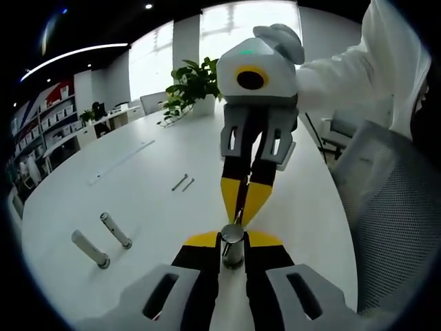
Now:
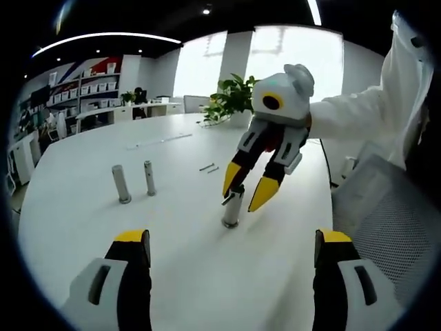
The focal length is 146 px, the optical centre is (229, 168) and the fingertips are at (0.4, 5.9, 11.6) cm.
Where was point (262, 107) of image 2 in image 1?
[238, 88]
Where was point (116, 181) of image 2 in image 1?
[82, 249]
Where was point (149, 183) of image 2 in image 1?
[119, 237]
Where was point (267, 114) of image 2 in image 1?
[246, 96]
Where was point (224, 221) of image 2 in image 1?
[226, 262]
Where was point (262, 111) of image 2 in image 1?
[239, 94]
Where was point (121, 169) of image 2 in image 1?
[80, 235]
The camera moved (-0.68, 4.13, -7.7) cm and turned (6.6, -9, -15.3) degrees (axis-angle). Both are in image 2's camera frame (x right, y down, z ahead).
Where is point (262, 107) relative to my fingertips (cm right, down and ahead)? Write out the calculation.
Same point in image 1: (238, 88)
Lens distortion: too large to triangulate
Depth ≈ 17.7 cm
Right of the camera ≈ 4.4 cm
Down from the camera ≈ -8.0 cm
From the fingertips = (right, down, depth) − fingertips = (4.4, -8.0, 17.7) − (0.4, 5.9, 11.6) = (4.0, -13.9, 6.1) cm
Between the fingers? no
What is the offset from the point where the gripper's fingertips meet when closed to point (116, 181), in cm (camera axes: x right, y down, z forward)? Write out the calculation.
Same point in image 1: (82, 249)
Lens distortion: too large to triangulate
Depth ≈ 18.0 cm
Right of the camera ≈ -18.2 cm
Down from the camera ≈ 2.1 cm
From the fingertips = (right, down, depth) − fingertips = (-18.2, 2.1, 18.0) − (0.4, 5.9, 11.6) = (-18.6, -3.8, 6.4) cm
Between the fingers? no
